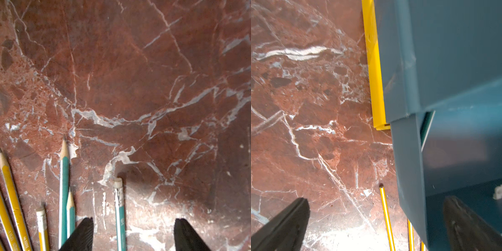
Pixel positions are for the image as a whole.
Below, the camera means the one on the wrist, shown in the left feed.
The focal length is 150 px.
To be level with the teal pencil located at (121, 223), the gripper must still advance 0.8 inches.
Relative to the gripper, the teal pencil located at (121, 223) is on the left.
